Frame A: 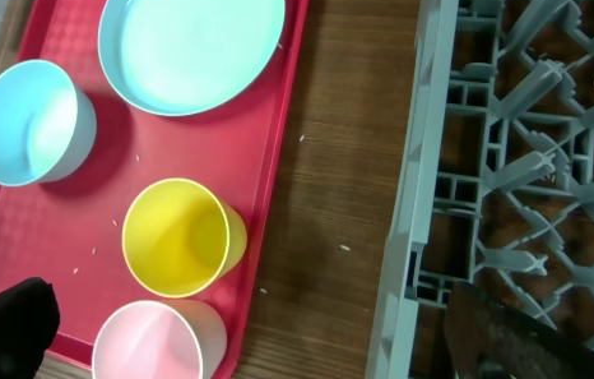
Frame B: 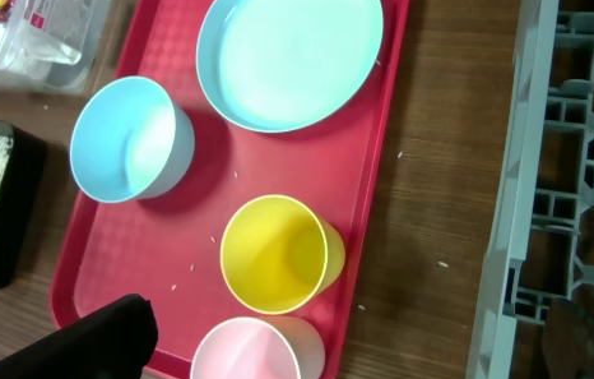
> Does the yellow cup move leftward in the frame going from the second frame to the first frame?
yes
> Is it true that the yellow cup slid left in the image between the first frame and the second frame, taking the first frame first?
no
